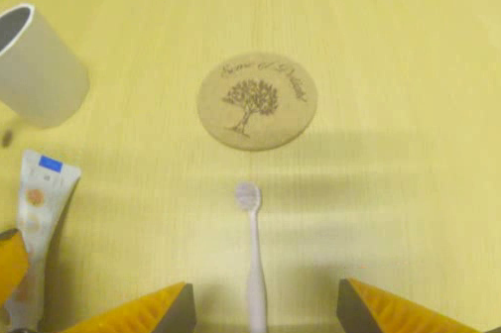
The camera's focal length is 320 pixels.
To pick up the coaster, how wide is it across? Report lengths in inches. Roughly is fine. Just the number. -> 4
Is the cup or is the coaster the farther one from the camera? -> coaster
